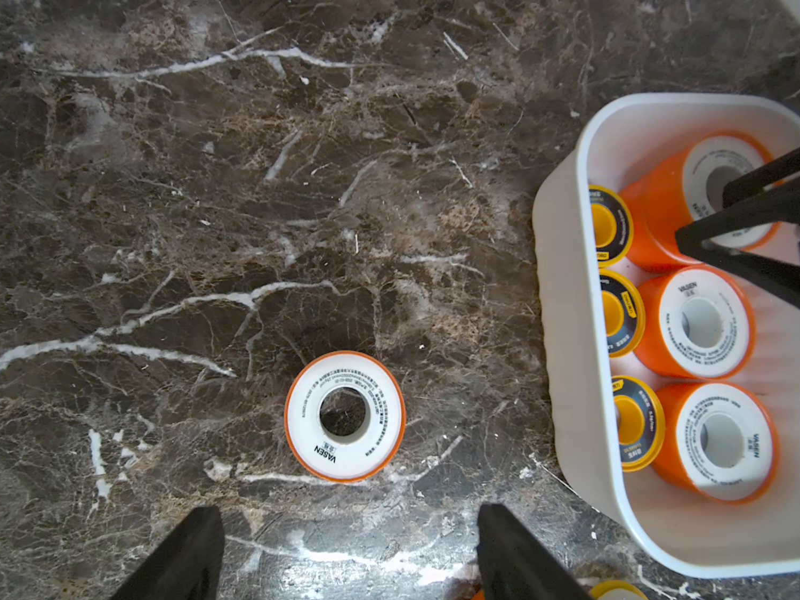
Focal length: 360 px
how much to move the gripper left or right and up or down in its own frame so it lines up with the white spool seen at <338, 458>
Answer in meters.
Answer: 0.005 left and 0.075 down
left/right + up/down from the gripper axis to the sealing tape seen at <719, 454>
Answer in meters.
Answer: 0.242 right and 0.090 down
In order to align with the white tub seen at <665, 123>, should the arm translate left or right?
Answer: right
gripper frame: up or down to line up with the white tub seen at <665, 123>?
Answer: up
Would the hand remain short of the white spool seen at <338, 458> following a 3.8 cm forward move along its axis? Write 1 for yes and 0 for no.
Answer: 1
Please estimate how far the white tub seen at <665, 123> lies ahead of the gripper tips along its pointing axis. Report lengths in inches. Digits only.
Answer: 7.3
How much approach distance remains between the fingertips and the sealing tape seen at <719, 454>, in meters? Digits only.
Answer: 0.107
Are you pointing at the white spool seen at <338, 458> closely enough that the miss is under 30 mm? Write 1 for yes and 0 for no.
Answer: 0
